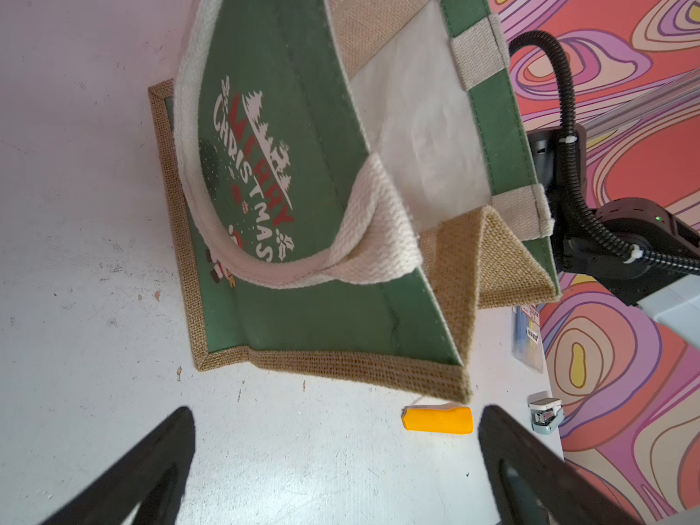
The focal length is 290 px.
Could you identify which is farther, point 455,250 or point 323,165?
point 455,250

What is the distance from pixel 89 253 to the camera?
0.712 feet

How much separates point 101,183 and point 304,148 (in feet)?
0.711

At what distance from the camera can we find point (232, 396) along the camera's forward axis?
26.3cm

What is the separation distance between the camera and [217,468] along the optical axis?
0.802ft

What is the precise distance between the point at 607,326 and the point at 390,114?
726mm

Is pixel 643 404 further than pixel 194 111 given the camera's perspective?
Yes

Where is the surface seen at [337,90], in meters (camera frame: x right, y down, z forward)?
(-0.004, -0.053, 0.096)

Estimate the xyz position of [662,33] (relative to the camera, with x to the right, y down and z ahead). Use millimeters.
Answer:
(556, -385, 545)

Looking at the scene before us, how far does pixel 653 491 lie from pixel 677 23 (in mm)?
804

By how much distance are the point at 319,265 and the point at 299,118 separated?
5.6 centimetres

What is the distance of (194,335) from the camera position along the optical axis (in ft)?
0.815

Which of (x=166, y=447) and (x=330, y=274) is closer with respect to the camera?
(x=166, y=447)

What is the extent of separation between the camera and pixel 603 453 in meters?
0.659

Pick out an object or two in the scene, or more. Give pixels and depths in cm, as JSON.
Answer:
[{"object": "pouch", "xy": [314, 318], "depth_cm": 15.2}]

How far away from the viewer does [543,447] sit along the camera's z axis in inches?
3.06

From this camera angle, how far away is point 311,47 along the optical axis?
9.9cm

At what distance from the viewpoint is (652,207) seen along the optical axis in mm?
269
